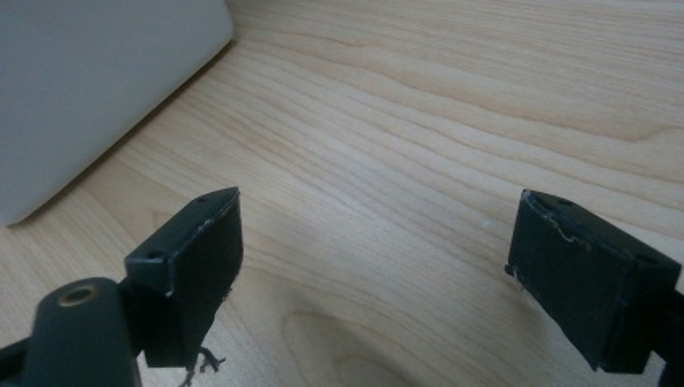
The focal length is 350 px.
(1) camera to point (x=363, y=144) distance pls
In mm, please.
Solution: 147 mm
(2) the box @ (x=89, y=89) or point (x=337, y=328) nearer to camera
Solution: point (x=337, y=328)
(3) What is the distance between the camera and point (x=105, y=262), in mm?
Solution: 139 mm
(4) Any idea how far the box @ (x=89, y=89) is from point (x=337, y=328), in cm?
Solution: 14.6 cm
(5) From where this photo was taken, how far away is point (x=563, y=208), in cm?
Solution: 7.7 cm
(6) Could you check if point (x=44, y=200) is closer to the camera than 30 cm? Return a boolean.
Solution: true
